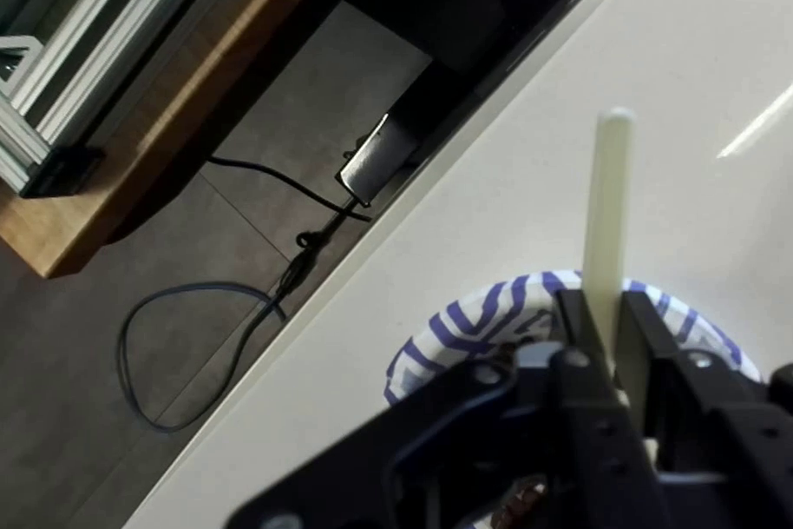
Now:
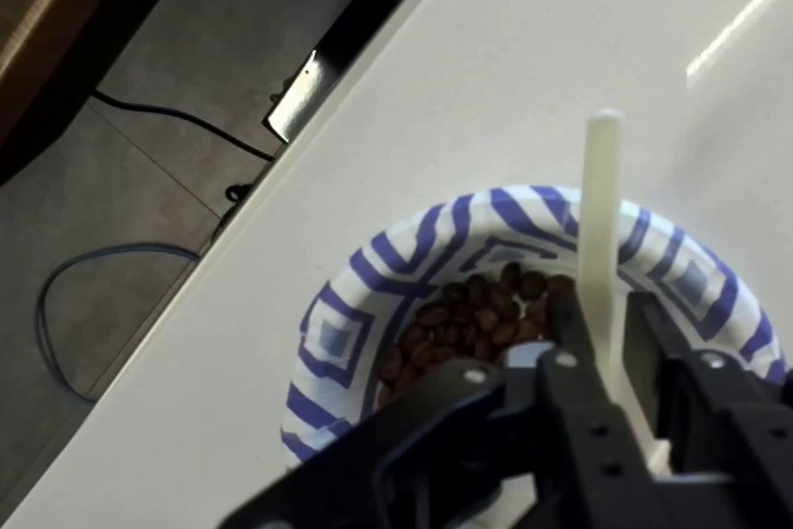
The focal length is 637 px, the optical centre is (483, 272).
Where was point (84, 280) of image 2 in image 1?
[163, 313]
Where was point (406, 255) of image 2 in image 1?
[473, 320]
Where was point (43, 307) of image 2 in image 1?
[125, 337]
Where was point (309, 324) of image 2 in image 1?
[394, 371]
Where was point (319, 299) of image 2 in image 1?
[403, 351]
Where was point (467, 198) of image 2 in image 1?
[524, 278]
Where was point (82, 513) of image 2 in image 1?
[191, 518]
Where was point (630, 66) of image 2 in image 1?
[659, 175]
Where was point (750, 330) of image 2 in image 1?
hidden
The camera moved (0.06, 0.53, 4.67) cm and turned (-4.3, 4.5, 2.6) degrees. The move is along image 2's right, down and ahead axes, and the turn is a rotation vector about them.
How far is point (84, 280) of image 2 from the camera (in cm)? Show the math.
In image 1: (163, 313)
Lens distortion: small
Without the rotation = (163, 313) rotated by (4.3, -4.5, -2.6) degrees = (100, 282)
Shift in x = 100 − 84 = 16 px
Pixels from centre = 100 − 483 = -383 px
Depth = (focal length × move right − pixels from centre × move ahead) ÷ shift = (637 × 0.06 − (-383) × 4.67) ÷ 16 = (38.22 − (-1788.61)) ÷ 16 = 1826.83 ÷ 16 = 114.2 cm
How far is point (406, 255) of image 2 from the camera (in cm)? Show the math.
In image 1: (473, 320)
Lens distortion: small
Without the rotation = (473, 320) rotated by (4.3, -4.5, -2.6) degrees = (424, 274)
Shift in y = 274 − 255 = 19 px
Pixels from centre = 274 − 272 = 2 px
Depth = (focal length × move down − pixels from centre × move ahead) ÷ shift = (637 × 0.53 − 2 × 4.67) ÷ 19 = (337.61 − 9.34) ÷ 19 = 328.27 ÷ 19 = 17.3 cm
